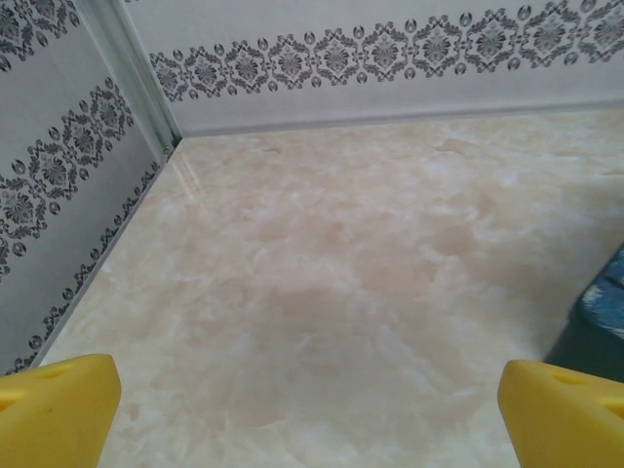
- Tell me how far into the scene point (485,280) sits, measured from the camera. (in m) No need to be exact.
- ~0.31 meters
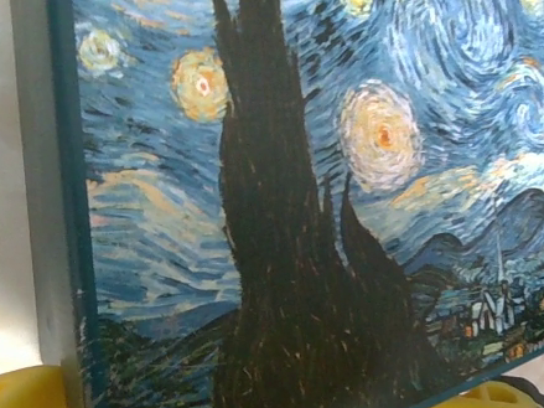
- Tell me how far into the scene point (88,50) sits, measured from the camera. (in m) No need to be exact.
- ~0.08 meters
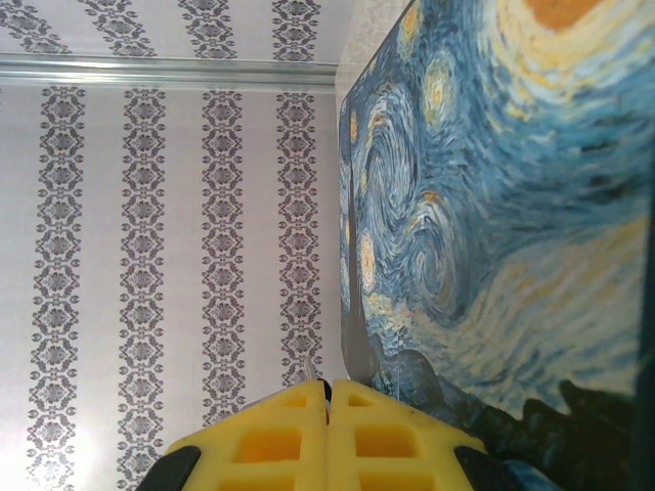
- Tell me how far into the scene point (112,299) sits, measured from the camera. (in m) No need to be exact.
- ~0.67 meters
